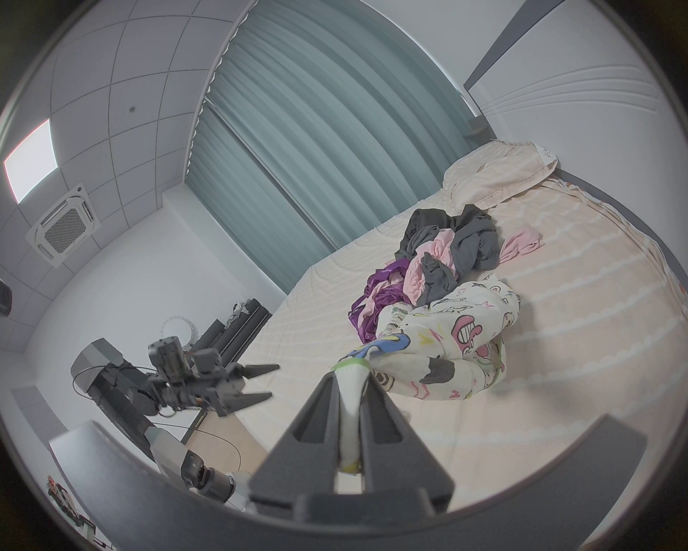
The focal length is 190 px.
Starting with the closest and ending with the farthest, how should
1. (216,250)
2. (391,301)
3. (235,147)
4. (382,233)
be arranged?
(391,301)
(382,233)
(235,147)
(216,250)

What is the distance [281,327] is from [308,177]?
4.501 feet

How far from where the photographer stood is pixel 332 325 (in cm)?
70.7

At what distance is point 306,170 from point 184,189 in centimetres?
251.7

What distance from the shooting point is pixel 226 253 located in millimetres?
2663

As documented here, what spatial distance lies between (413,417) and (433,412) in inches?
1.44

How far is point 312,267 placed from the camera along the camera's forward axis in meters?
1.947

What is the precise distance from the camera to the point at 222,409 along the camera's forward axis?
193 millimetres

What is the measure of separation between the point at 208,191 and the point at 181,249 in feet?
3.501

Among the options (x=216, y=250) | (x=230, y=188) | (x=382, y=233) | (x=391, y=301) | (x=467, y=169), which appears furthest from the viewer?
(x=216, y=250)

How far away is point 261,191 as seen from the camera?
6.399 ft

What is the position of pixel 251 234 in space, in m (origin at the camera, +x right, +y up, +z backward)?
(-1.348, 0.603, -2.513)

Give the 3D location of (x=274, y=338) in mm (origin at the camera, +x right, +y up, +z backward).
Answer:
(-416, -382, -1057)

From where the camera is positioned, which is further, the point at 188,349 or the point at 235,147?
the point at 188,349

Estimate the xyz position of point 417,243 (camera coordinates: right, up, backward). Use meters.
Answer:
(0.227, 0.099, -0.536)

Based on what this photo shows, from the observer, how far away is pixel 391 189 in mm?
1439

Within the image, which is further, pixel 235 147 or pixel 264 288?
pixel 264 288

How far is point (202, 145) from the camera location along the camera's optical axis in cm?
180.1

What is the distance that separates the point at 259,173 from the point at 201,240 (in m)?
1.561

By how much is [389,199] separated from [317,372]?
143.7 cm

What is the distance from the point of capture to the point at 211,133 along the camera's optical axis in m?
1.638

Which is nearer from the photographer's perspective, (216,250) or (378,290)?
(378,290)

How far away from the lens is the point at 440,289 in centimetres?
37.8
